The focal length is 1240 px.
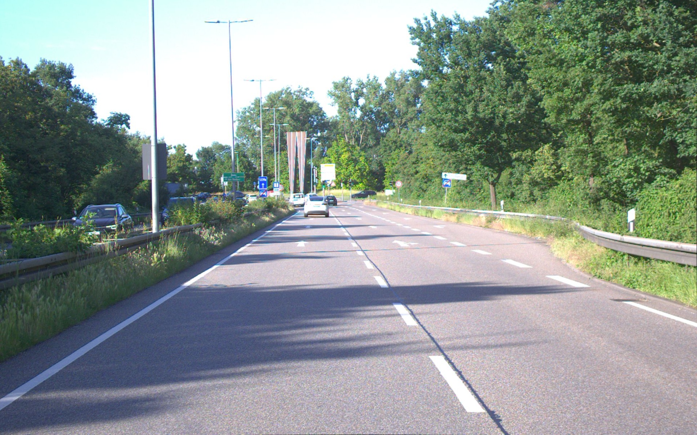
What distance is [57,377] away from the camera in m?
10.4

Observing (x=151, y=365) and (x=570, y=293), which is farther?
(x=570, y=293)

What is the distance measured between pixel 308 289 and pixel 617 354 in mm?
8860

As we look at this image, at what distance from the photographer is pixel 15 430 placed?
8.12 metres

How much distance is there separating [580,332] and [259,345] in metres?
3.70

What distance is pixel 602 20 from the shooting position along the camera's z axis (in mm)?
35879

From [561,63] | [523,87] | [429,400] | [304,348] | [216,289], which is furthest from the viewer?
[523,87]

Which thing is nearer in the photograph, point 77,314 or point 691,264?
point 77,314

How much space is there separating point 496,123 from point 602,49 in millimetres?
31584

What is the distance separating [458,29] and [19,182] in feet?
83.9

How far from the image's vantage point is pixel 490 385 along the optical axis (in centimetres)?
1002

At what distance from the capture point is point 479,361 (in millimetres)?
11361

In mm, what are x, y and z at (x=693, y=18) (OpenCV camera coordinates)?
(10219, -5692, 36564)

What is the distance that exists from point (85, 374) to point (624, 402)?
451cm

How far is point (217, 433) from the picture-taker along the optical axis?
26.0 feet

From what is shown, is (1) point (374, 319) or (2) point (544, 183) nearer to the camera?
(1) point (374, 319)

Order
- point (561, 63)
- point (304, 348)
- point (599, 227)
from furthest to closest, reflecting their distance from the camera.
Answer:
point (561, 63) → point (599, 227) → point (304, 348)

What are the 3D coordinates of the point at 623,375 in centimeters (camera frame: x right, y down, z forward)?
(234, 136, 1050)

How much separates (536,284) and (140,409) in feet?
44.1

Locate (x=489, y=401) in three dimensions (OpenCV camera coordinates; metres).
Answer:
(1.05, 1.37, 9.11)

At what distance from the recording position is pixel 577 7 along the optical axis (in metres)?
43.5

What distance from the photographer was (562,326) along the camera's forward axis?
14354mm

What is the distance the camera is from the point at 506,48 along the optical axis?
2726 inches
